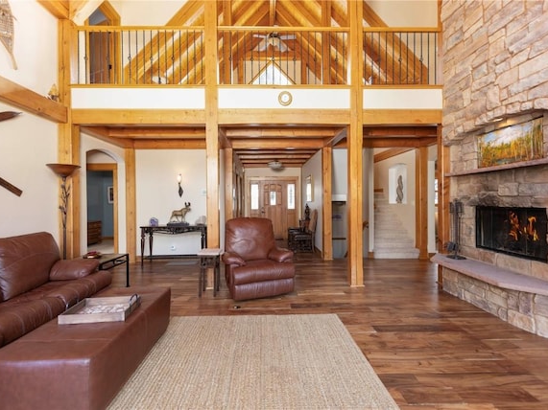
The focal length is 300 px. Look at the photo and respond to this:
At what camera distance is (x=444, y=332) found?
2.84m

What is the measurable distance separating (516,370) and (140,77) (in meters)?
6.77

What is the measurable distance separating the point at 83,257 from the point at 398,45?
19.4 ft

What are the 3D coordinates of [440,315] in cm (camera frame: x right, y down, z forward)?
(184, 123, 327)

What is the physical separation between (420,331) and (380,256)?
393 centimetres

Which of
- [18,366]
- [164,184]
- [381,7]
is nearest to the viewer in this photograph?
[18,366]

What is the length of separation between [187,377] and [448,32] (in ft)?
16.9

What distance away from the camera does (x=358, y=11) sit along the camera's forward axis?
14.1ft

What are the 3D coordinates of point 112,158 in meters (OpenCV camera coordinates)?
(-3.35, -0.97, 6.32)

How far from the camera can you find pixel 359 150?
4.41 metres

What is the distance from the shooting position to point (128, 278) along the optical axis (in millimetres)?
4457

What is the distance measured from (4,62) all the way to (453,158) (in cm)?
562

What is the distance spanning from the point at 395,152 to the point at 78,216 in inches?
279

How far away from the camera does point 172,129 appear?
18.5 feet

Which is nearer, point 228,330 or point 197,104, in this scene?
point 228,330

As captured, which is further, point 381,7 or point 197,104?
point 381,7

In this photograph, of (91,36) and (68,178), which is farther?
(91,36)

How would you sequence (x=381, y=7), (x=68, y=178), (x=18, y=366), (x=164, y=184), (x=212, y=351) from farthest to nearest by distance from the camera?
1. (x=164, y=184)
2. (x=381, y=7)
3. (x=68, y=178)
4. (x=212, y=351)
5. (x=18, y=366)

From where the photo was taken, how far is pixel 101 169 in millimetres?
6528

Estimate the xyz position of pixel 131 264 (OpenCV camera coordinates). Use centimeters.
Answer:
(-287, 121, 610)

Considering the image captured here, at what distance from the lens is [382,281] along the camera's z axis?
4.68m

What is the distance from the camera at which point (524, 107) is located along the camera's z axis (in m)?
2.78

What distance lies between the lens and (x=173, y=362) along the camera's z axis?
236 cm
